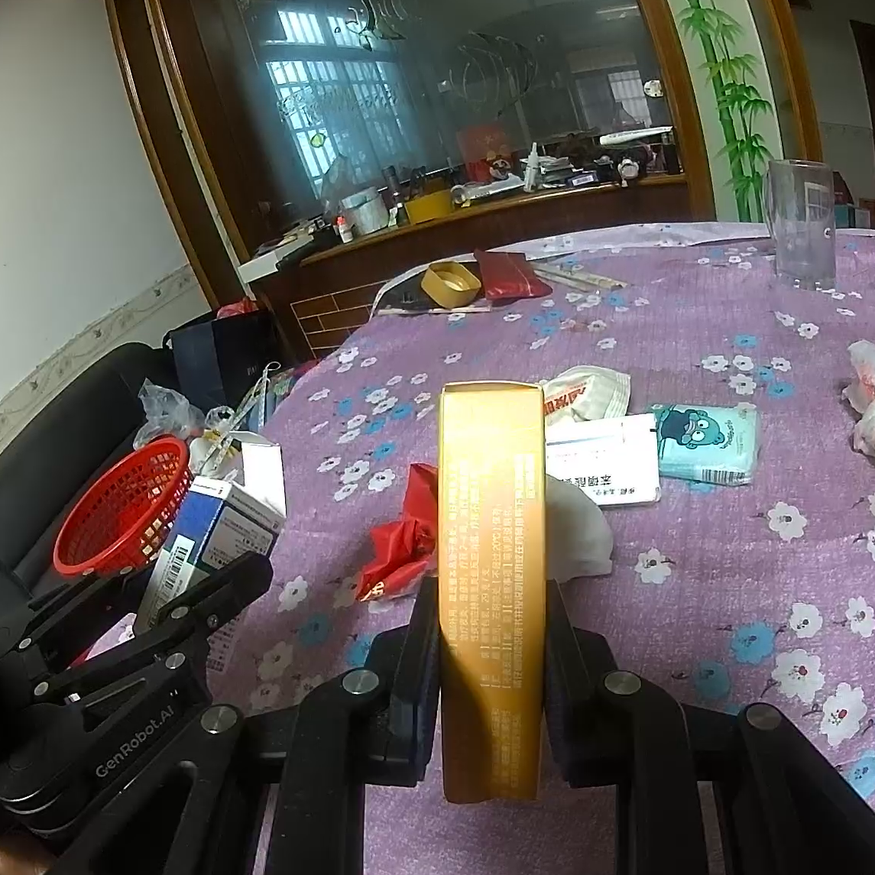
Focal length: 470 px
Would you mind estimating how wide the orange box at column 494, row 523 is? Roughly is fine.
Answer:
2cm
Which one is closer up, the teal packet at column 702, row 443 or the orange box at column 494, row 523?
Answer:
the orange box
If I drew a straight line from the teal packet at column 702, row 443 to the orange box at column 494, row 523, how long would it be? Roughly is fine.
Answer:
20cm
